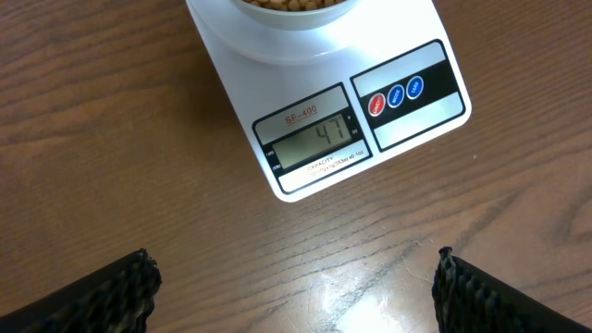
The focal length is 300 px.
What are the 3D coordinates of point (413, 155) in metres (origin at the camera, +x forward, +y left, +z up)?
(0.223, -0.086, 0.008)

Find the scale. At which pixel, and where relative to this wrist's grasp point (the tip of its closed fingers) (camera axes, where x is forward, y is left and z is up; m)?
(323, 75), offset (0.105, -0.017, 0.095)

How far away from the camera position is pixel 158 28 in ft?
0.724

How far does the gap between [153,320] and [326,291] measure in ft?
0.431

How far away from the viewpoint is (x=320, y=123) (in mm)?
204

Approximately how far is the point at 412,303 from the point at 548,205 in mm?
127

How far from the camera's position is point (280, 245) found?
22.3cm

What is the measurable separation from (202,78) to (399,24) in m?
0.143

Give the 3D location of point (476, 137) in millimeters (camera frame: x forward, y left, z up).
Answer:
(224, -134, 22)

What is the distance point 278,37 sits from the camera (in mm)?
182

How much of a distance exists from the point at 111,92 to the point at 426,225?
255 mm

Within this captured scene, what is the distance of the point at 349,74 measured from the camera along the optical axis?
0.201 metres

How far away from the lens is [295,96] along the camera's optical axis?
20.1cm

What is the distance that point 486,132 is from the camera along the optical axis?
8.80 inches

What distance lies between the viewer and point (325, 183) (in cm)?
20.8
